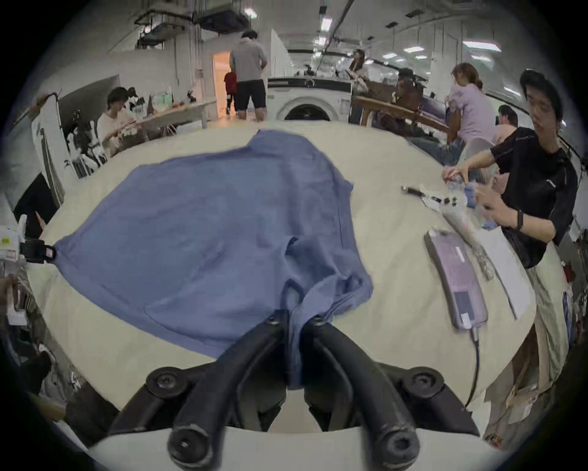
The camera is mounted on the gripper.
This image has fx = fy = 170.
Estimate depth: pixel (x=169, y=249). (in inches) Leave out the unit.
7.7
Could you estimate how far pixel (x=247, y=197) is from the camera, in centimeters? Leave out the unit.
26.5
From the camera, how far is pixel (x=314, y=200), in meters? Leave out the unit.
0.255
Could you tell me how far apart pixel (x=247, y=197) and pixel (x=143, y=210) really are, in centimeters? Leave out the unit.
21.5
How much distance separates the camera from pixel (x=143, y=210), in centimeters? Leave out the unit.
24.8
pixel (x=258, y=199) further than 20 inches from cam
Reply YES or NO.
NO.
